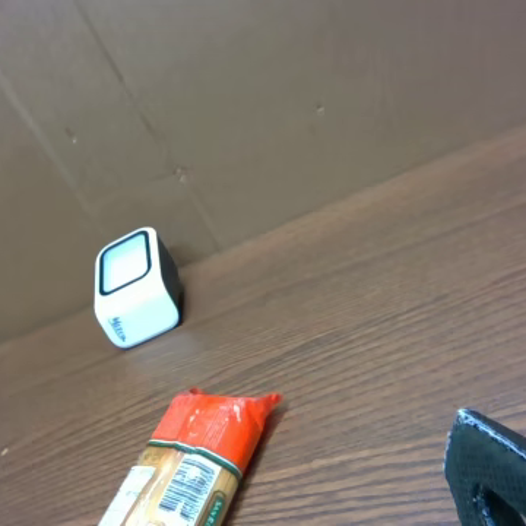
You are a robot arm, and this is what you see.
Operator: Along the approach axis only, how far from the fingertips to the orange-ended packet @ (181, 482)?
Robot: 14.0 centimeters in the pointing direction.
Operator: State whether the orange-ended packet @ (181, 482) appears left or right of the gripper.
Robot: Left.
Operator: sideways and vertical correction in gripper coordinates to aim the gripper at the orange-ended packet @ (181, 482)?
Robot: It's 2.2 centimeters to the left and 17.8 centimeters down in the gripper's frame.
